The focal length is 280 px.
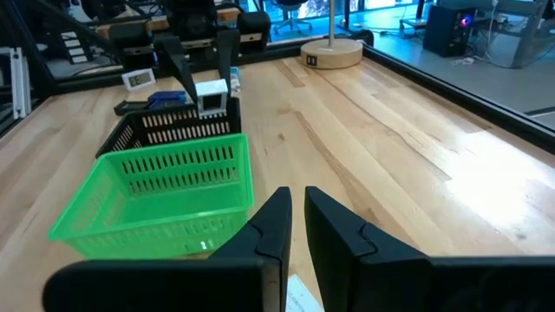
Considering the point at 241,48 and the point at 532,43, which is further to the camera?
the point at 532,43

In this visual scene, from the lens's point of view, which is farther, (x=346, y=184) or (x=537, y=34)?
(x=537, y=34)

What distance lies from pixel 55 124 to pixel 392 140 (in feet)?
1.859

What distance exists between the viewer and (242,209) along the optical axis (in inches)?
8.11

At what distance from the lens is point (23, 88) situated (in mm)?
563

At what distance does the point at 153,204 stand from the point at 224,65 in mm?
179

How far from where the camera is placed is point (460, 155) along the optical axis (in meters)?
0.327

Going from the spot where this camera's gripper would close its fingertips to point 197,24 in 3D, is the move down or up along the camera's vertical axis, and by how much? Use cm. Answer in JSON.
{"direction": "up", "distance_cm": 17.5}

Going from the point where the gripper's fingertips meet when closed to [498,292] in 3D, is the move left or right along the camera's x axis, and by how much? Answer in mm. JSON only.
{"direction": "right", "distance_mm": 19}

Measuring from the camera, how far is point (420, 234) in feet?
0.797

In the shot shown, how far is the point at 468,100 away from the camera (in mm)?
411

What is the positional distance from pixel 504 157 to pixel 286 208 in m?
0.347

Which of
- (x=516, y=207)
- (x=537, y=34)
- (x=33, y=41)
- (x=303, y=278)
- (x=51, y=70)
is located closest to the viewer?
(x=303, y=278)

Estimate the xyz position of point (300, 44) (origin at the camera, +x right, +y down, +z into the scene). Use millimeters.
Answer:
(66, -292, 746)

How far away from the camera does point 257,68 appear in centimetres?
66.9

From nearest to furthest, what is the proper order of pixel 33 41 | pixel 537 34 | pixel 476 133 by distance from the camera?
pixel 476 133 → pixel 33 41 → pixel 537 34

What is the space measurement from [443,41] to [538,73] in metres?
0.950

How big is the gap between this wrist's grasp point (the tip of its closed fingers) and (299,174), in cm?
21.7

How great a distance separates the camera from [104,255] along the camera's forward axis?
0.719 ft

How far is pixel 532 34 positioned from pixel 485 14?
572 millimetres

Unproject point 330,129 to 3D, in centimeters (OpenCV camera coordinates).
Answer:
(7.9, -3.6, 40.3)

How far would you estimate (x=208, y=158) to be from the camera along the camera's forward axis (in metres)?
0.303

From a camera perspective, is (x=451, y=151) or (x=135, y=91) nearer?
(x=451, y=151)

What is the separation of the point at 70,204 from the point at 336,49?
22.10 inches

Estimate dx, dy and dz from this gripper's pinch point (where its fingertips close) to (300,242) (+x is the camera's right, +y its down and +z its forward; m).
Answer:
(0.011, 0.058, 0.138)

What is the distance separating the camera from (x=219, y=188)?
0.316 meters

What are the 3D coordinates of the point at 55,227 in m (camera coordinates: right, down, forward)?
(-0.163, 0.054, 0.207)
